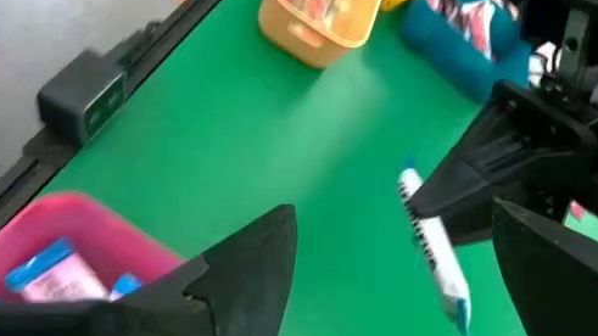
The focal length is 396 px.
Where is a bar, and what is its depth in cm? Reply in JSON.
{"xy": [435, 252], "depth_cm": 16.9}
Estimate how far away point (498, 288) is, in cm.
45.3
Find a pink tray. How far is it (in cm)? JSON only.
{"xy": [102, 227], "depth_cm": 21.6}
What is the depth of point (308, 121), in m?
0.386
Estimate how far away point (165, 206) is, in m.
0.286
